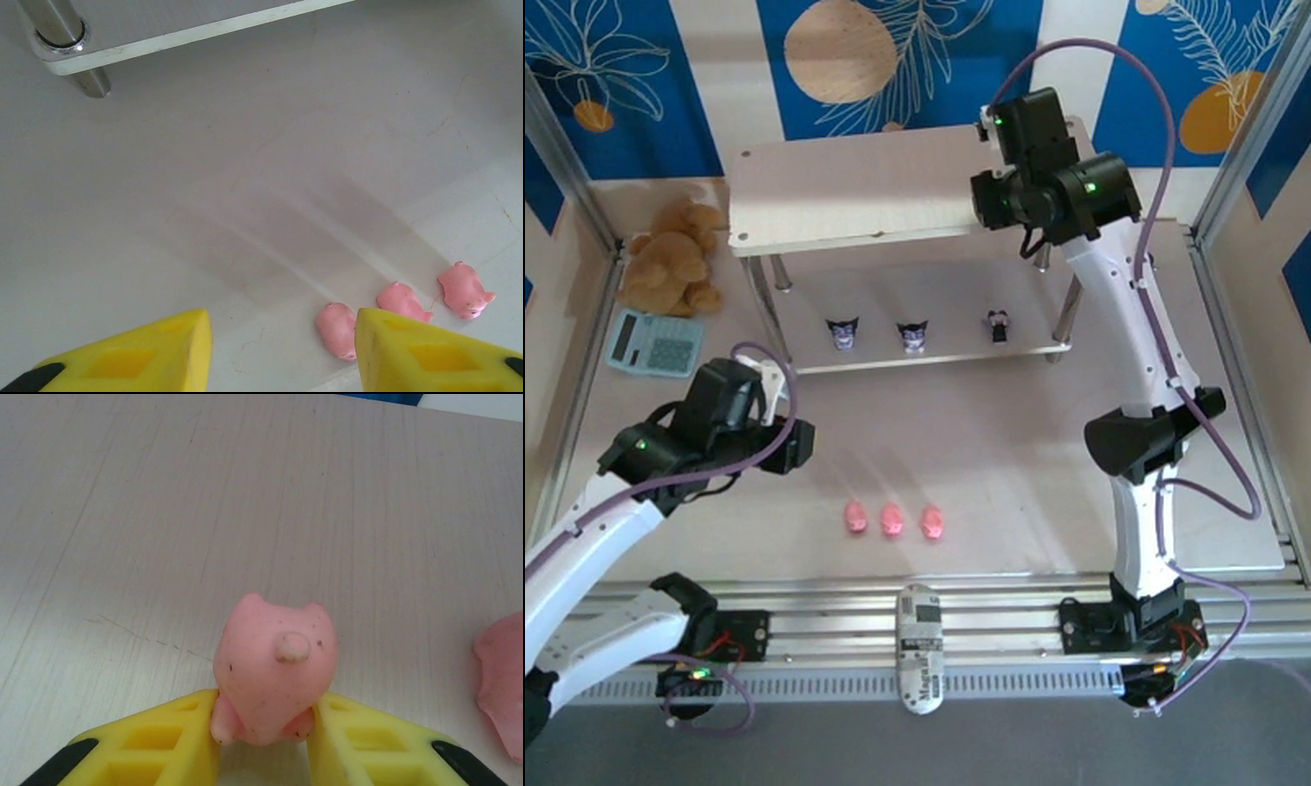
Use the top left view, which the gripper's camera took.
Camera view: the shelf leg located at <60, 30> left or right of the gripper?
Left, that's it.

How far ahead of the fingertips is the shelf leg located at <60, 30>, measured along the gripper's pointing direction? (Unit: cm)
Roughly 15 cm ahead of the tips.

